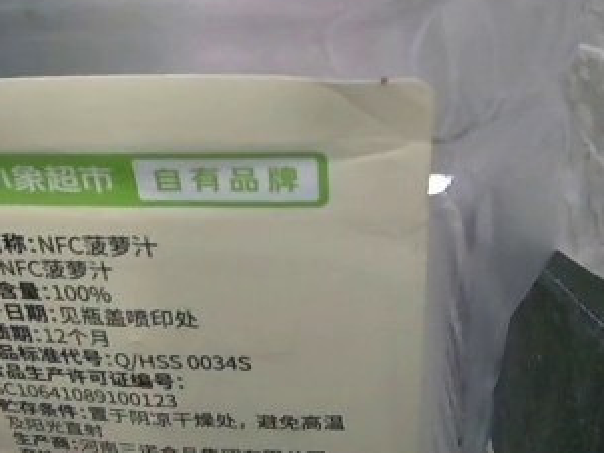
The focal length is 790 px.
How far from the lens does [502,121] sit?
0.290 meters

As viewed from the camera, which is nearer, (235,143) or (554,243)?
(235,143)

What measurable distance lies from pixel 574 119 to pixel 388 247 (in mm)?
216

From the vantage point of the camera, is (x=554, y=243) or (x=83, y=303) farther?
(x=554, y=243)

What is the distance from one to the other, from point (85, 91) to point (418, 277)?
0.101ft

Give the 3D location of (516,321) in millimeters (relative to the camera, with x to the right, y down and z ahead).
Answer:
(29, 13, 111)

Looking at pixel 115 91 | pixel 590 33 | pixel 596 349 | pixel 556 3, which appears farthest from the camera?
pixel 556 3

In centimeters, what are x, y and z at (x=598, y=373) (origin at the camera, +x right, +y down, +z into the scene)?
(3.0, 1.4, 8.1)

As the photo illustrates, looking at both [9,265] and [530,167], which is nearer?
[9,265]

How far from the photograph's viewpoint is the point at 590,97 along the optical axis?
0.259m

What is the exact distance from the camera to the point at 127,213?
0.212 ft

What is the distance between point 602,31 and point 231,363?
0.741ft

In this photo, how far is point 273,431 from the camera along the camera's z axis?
8.0 centimetres

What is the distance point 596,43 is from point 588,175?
0.044 m

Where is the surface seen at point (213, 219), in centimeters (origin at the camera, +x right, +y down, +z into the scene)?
(-0.7, -0.1, 6.4)

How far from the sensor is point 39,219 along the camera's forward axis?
6.6 cm

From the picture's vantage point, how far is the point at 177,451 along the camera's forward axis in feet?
0.270

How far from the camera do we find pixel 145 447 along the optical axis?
0.083m

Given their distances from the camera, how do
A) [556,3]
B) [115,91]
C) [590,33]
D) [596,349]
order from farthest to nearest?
1. [556,3]
2. [590,33]
3. [596,349]
4. [115,91]

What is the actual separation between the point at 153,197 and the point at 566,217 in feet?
0.730

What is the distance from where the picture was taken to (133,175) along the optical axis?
6.2 centimetres

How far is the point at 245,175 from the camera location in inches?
2.42

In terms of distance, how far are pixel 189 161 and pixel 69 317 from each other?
0.84 inches
